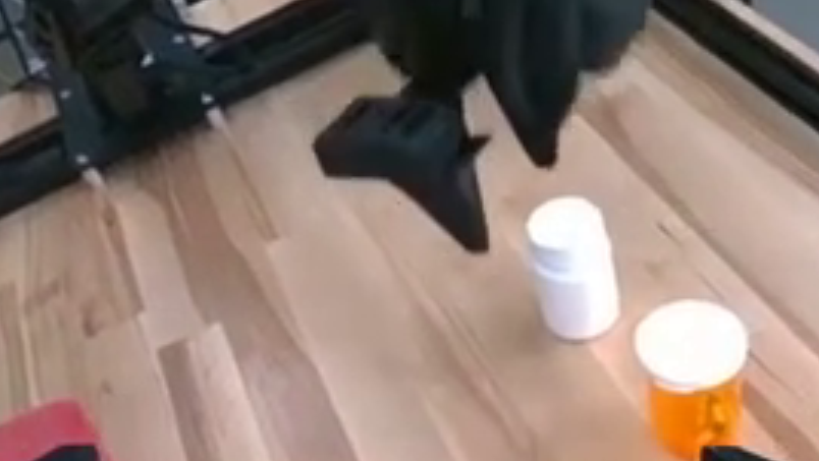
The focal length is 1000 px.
grip width for the white cap at (x=692, y=340) ... 0.045 meters
depth of the white cap at (x=692, y=340) ... 0.425 meters
